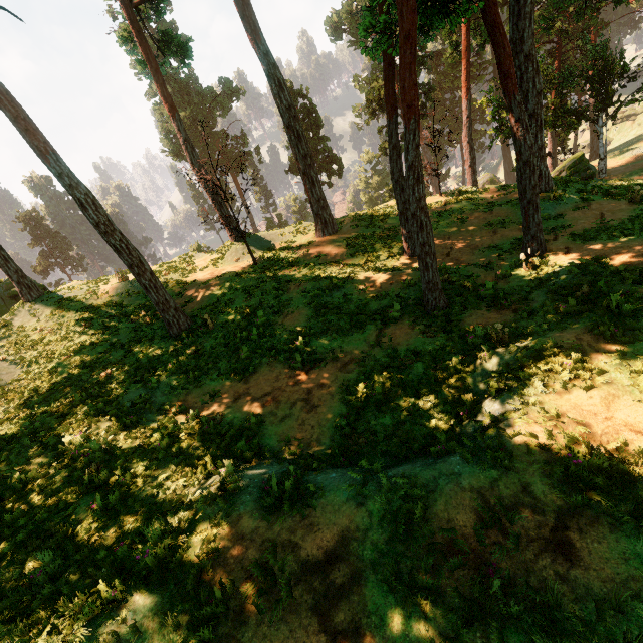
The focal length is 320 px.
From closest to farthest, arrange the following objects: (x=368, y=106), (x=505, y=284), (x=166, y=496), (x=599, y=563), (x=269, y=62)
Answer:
(x=599, y=563) < (x=166, y=496) < (x=505, y=284) < (x=269, y=62) < (x=368, y=106)

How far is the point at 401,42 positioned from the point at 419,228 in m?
4.66

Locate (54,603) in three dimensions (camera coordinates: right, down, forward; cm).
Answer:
(-449, 474, 541)

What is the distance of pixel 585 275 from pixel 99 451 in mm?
14883

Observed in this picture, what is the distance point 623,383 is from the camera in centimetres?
627

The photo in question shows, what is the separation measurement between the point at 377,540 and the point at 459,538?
125 cm

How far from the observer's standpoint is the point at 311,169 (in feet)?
62.3

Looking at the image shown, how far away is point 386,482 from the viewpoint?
18.8 ft

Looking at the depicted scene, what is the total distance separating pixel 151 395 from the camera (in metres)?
11.6

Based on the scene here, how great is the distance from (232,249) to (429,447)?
18.3m

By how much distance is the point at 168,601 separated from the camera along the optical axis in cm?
501

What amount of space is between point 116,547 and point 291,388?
5.73m

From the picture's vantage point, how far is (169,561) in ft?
17.6

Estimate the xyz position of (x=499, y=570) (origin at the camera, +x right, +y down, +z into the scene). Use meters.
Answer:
(2.38, 3.32, 4.30)

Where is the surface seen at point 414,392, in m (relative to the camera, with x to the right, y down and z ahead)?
(2.60, 1.98, 8.99)

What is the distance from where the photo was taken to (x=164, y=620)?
479cm

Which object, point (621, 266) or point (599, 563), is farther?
point (621, 266)

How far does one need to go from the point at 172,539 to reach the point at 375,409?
17.8 ft

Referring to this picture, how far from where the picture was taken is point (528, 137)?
1103cm

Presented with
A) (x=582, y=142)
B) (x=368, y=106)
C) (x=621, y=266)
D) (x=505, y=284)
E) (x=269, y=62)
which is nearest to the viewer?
(x=621, y=266)

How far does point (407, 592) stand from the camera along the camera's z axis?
4.54 m

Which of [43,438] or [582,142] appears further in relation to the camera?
[582,142]

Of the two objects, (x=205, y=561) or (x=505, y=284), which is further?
(x=505, y=284)
